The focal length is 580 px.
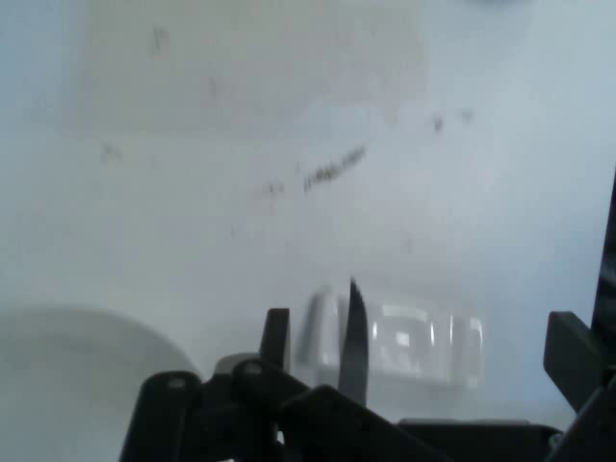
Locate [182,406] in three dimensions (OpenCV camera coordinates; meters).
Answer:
(-0.024, 0.034, 0.112)

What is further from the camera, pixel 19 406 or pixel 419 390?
pixel 419 390

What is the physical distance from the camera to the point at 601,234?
37.3 centimetres

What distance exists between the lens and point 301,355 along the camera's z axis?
1.114 feet

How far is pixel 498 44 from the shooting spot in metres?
0.372

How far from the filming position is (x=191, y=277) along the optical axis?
332mm

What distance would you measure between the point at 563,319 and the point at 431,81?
0.761 feet

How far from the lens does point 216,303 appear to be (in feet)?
1.094

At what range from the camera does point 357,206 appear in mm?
349

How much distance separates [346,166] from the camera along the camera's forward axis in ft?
1.148

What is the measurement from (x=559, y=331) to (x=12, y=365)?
0.272 metres

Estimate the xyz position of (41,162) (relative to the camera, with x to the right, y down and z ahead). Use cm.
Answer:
(-14.7, -3.8, 32.3)

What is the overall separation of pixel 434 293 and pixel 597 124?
0.506 feet

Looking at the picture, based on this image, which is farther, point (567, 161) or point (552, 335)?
point (567, 161)

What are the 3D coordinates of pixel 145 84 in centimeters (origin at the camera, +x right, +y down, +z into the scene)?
(-9.3, -8.4, 33.4)

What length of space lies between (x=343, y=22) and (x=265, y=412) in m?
0.290

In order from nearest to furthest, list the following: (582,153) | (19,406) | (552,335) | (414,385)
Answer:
1. (552,335)
2. (19,406)
3. (414,385)
4. (582,153)

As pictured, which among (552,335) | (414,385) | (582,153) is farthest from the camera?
(582,153)

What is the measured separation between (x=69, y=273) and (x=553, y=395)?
295mm

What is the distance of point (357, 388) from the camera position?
32.7cm

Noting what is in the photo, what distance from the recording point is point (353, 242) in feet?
1.140

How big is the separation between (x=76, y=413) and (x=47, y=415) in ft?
0.048

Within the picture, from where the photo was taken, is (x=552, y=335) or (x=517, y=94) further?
(x=517, y=94)
